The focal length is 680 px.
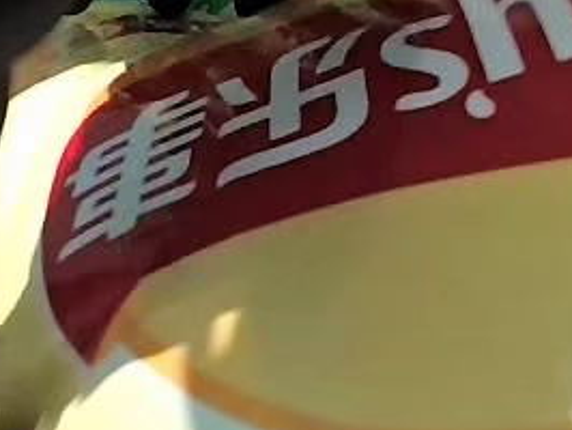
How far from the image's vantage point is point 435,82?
0.099m

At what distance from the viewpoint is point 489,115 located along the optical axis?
96mm

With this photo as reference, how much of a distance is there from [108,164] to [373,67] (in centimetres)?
4.4

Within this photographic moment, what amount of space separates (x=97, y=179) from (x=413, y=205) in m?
0.048

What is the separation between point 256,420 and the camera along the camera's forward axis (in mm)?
79

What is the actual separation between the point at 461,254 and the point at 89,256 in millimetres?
51

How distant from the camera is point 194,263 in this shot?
0.093 meters

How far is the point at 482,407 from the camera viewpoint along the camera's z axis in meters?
0.076

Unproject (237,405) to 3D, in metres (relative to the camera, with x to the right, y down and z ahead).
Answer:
(-0.006, 0.022, 0.081)

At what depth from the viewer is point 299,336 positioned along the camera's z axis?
0.276 ft

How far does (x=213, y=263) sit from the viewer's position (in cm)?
9.2

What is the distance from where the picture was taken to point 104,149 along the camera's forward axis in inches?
4.29

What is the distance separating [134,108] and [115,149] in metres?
0.010

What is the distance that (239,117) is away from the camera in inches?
4.07

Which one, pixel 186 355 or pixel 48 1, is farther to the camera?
pixel 186 355

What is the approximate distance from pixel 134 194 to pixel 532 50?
60 mm

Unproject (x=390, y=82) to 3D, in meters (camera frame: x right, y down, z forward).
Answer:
(0.015, -0.019, 0.100)

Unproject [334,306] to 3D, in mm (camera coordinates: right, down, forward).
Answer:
(6, 11, 86)
